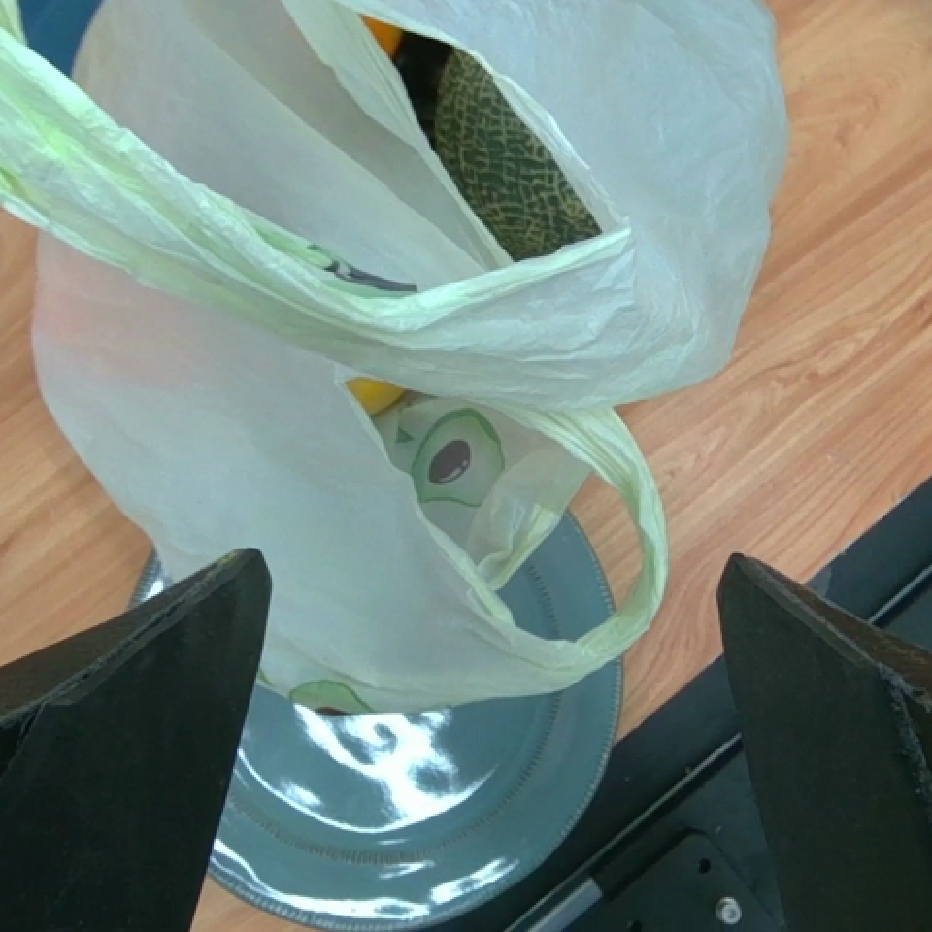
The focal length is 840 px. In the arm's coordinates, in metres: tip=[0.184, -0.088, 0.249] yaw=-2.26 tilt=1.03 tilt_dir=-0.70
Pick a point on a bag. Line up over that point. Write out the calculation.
Bag: at (276, 263)
Where the gripper would land: (488, 585)
Gap right in the image ≈ -0.031 m
Gap up in the image ≈ 0.041 m
Image right, in the arm's axes = (cos(yaw), sin(yaw)) = (cos(-2.26), sin(-2.26)) = (-0.636, -0.772)
Image up, in the arm's axes = (-sin(yaw), cos(yaw)) = (0.772, -0.636)
Move = gap right × image right + gap up × image up = -0.031 × (-0.636, -0.772) + 0.041 × (0.772, -0.636) = (0.051, -0.002) m
New position = tip + move = (0.184, -0.088) + (0.051, -0.002) = (0.235, -0.090) m
Length of the move = √(0.051² + (-0.002)²) = 0.051 m
Lined up before the move (within 0.02 m)? 0.051 ≥ 0.02, so no
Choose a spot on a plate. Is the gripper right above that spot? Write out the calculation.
Plate: at (397, 814)
Where the gripper would land: (488, 585)
Gap right in the image ≈ -0.038 m
Gap up in the image ≈ -0.099 m
Image right, in the arm's axes = (cos(yaw), sin(yaw)) = (cos(-2.26), sin(-2.26)) = (-0.636, -0.772)
Image up, in the arm's axes = (-sin(yaw), cos(yaw)) = (0.772, -0.636)
Move = gap right × image right + gap up × image up = -0.038 × (-0.636, -0.772) + (-0.099) × (0.772, -0.636) = (-0.052, 0.092) m
New position = tip + move = (0.184, -0.088) + (-0.052, 0.092) = (0.132, 0.004) m
Length of the move = √((-0.052)² + 0.092²) = 0.106 m
Lined up (within 0.02 m)? 0.106 ≥ 0.02, so no
